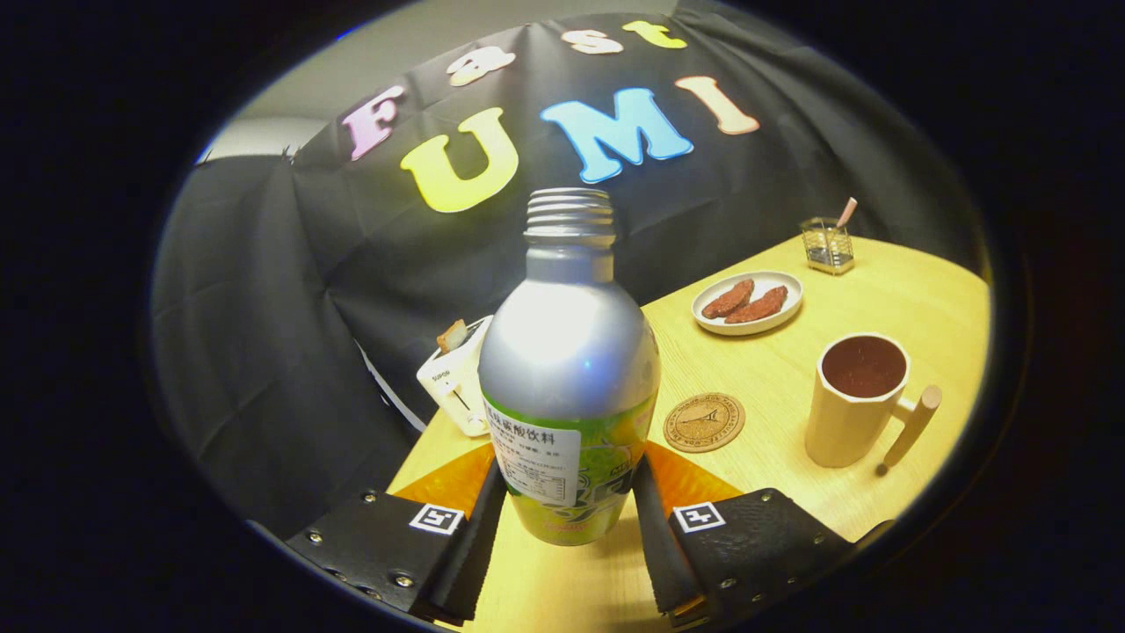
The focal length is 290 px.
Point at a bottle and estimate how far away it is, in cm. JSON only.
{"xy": [568, 370], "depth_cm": 7.5}
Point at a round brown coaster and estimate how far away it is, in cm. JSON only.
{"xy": [705, 420], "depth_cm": 26.5}
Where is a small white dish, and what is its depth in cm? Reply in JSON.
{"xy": [767, 278], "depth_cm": 46.8}
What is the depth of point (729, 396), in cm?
27.9
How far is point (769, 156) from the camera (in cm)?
52.0
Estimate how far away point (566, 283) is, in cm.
8.3
